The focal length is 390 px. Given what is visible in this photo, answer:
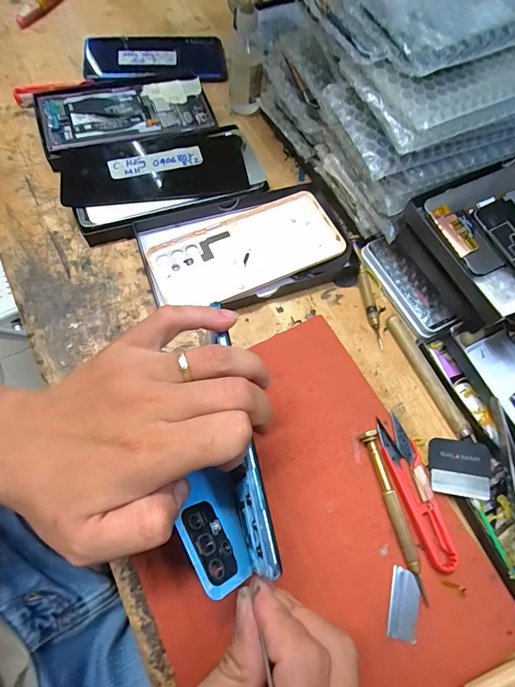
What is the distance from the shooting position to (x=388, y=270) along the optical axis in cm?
33.0

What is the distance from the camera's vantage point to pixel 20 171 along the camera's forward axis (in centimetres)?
36.6

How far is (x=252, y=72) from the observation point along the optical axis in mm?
371

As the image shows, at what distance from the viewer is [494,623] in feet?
0.79

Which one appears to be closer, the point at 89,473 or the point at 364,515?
the point at 89,473

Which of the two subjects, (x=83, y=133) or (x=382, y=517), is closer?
(x=382, y=517)

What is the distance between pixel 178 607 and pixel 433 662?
0.15 meters

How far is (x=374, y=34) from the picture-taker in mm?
236

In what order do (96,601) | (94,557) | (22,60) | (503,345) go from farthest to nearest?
(22,60) > (96,601) > (503,345) > (94,557)

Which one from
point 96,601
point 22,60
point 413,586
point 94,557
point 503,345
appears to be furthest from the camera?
point 22,60

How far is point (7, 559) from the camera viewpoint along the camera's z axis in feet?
1.09

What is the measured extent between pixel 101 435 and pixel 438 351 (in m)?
0.26

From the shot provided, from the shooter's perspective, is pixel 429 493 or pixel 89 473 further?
pixel 429 493

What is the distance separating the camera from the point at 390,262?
33.1 centimetres

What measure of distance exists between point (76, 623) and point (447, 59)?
51.3cm

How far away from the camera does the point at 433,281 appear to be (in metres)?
0.32

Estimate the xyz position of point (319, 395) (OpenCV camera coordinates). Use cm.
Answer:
(4.7, 4.0, 29.7)

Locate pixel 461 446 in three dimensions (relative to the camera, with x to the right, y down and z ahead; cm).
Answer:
(14.7, 7.4, 28.0)

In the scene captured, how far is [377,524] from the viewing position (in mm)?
261

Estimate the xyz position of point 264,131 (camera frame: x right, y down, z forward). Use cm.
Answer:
(0.8, -22.5, 41.2)

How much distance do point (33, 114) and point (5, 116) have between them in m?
0.03

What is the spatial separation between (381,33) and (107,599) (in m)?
0.50

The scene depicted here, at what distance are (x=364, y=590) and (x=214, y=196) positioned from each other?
326 mm
